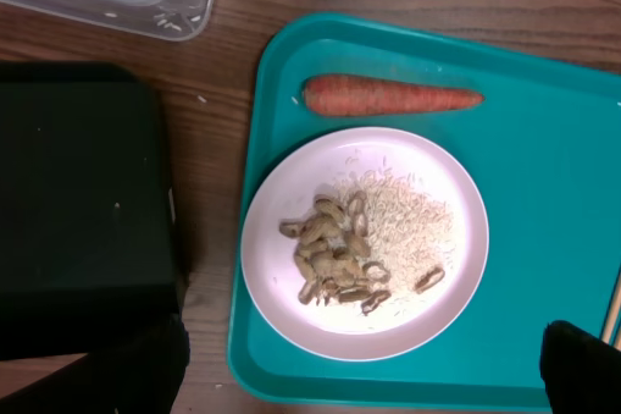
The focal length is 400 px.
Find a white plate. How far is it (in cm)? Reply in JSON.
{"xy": [355, 150], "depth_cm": 28.8}
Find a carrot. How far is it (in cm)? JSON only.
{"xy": [342, 95], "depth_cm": 25.9}
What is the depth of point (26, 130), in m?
0.260
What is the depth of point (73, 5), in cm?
24.7
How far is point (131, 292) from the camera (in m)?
0.297
